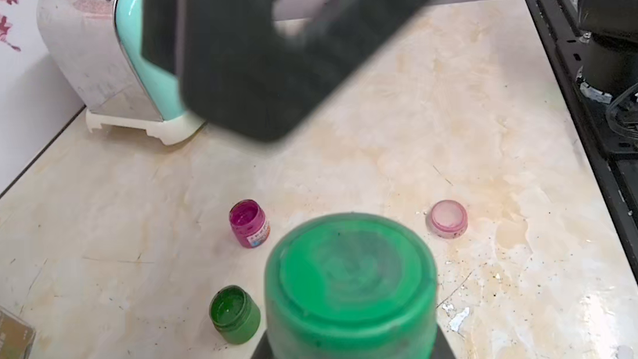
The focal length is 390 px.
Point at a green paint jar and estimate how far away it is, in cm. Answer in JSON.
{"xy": [349, 336], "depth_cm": 6.2}
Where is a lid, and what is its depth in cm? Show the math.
Position in the image: (349, 270)
Edge pixels: (265, 286), (435, 276)
Size in pixels = √((435 - 265)² + (286 - 276)²) = 170 px
True size ≈ 3.1 cm
Distance from the camera = focal length · true size / size in pixels = 390 · 3.1 / 170 = 7.1 cm
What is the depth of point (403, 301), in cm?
6.5
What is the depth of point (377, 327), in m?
0.062
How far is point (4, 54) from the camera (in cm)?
56.7
